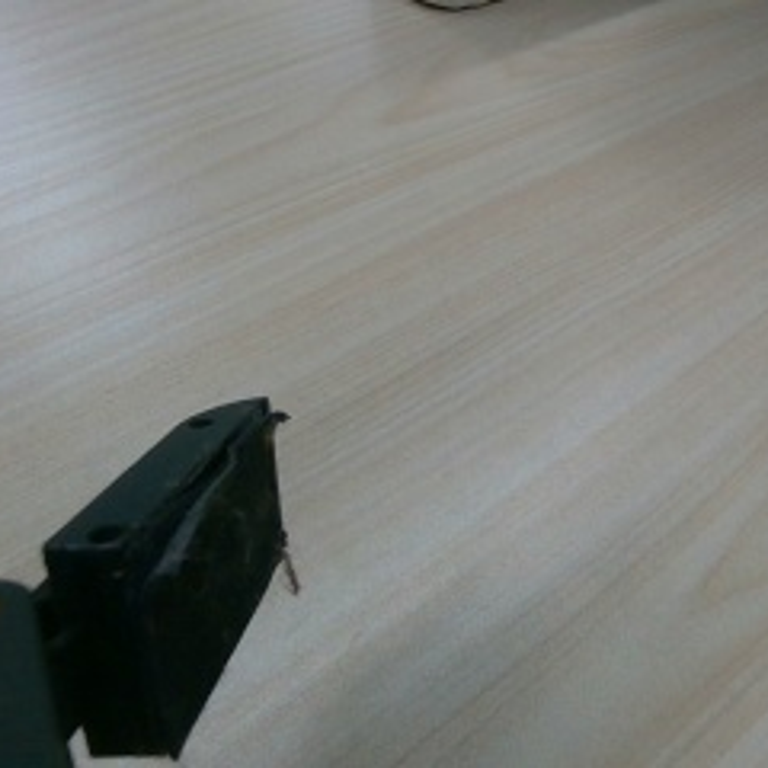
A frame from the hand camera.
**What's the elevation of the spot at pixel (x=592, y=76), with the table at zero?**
0.0 cm.

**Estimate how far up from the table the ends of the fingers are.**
4.2 cm.

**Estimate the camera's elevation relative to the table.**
13.2 cm.

